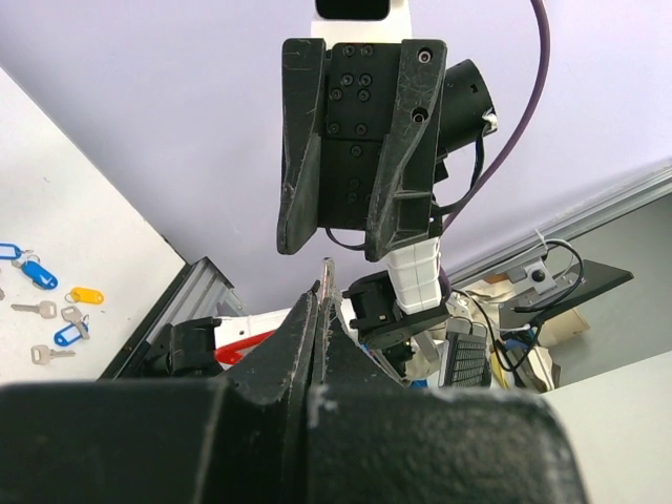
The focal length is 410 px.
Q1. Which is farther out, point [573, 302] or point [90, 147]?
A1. point [90, 147]

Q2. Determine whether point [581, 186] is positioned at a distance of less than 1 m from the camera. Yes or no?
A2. yes

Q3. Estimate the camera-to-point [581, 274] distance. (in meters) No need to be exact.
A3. ~0.67 m

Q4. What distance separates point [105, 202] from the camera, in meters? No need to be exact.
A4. ~0.71 m

